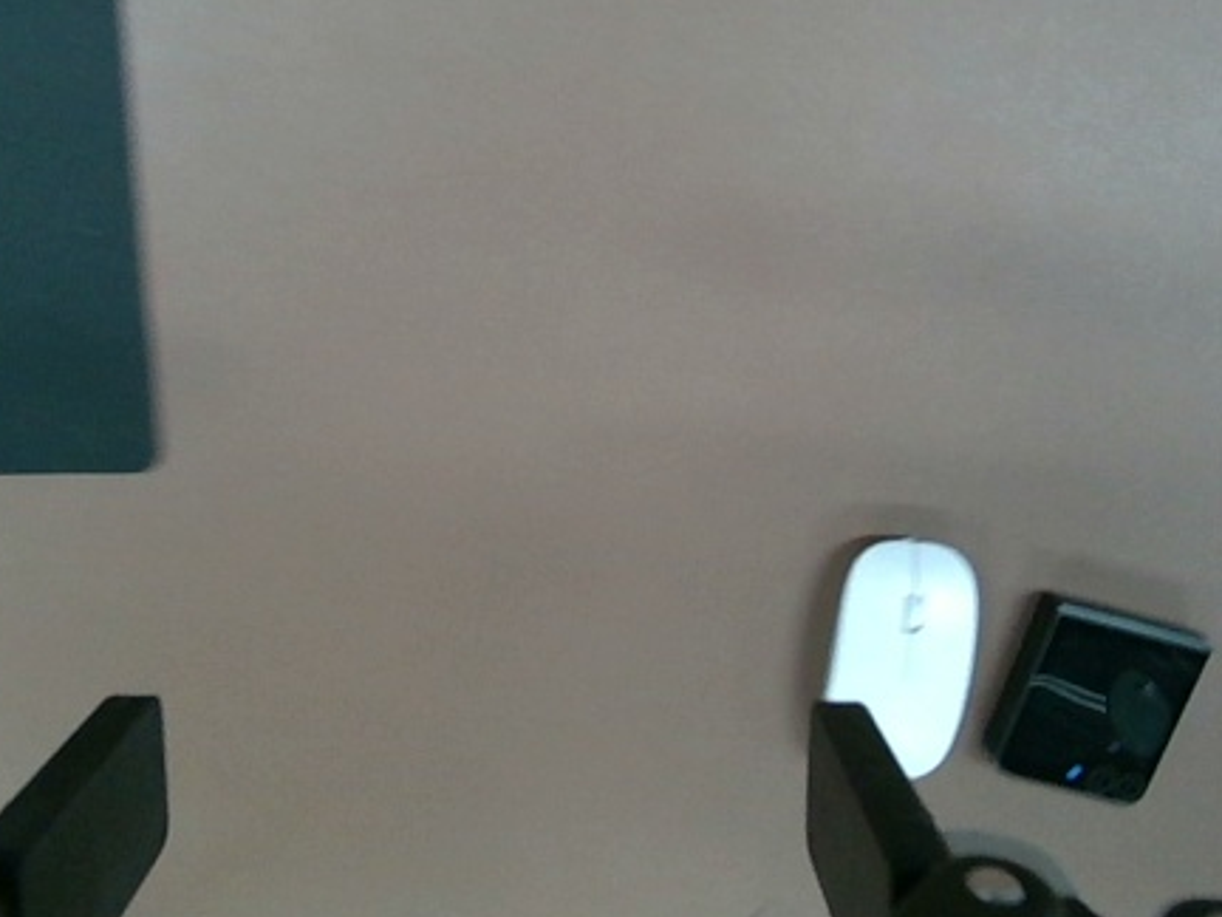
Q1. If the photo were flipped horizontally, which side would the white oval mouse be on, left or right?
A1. left

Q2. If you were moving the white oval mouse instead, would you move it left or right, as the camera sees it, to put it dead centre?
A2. left

